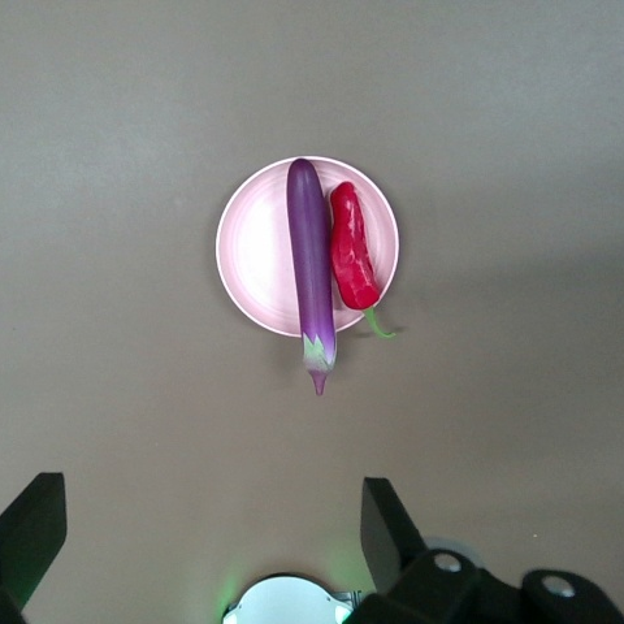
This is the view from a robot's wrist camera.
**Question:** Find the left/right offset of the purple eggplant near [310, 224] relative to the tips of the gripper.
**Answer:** 3.0 inches to the right

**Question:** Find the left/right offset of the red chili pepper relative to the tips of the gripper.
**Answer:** 4.6 inches to the right

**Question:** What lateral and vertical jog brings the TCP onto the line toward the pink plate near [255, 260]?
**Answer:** 0.8 inches to the right, 3.6 inches up

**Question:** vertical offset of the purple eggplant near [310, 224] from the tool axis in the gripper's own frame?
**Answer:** 5.0 inches up

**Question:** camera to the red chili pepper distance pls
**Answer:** around 20.6 inches

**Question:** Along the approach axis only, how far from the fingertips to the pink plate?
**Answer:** around 16.6 inches

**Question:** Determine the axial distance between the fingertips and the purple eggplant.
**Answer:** around 14.3 inches

